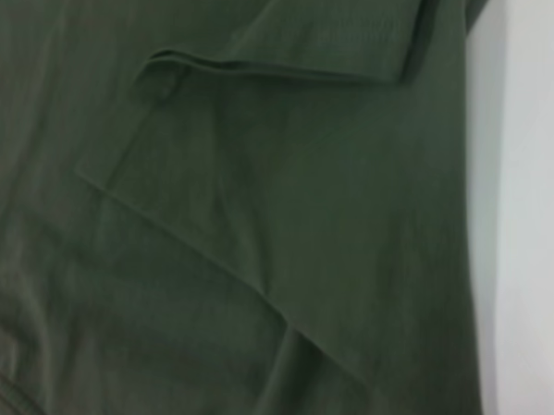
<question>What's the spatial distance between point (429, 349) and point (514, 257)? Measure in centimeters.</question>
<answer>Somewhere around 4.5cm.</answer>
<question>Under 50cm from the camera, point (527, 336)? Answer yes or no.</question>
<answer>Yes.</answer>
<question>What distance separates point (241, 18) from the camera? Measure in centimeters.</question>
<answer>26.4cm.</answer>
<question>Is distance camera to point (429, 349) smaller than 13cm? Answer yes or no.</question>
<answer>No.</answer>
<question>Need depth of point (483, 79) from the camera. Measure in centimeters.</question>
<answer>21.8cm from the camera.</answer>
